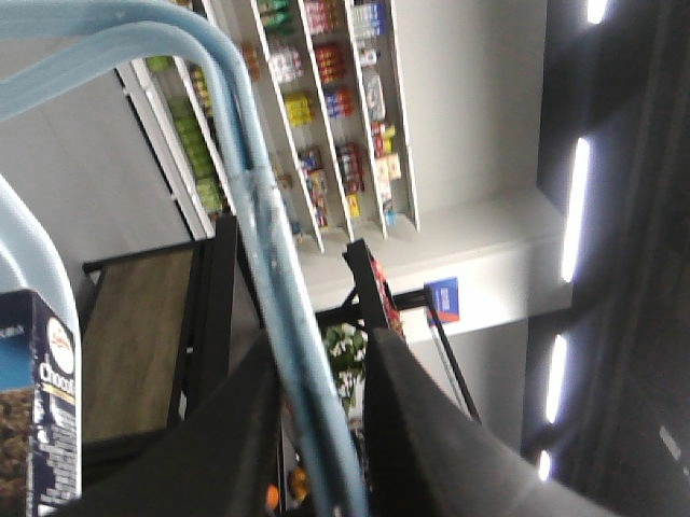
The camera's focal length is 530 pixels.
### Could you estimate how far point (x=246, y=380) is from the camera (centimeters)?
Somewhere near 8.9 centimetres.

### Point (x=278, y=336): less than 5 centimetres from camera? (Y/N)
N

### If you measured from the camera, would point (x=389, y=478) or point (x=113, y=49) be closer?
Looks like point (x=389, y=478).

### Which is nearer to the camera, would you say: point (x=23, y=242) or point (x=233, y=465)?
That would be point (x=233, y=465).

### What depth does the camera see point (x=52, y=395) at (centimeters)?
Approximately 25.3 centimetres.

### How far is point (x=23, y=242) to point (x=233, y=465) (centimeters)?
Roughly 23.6 centimetres in a straight line.

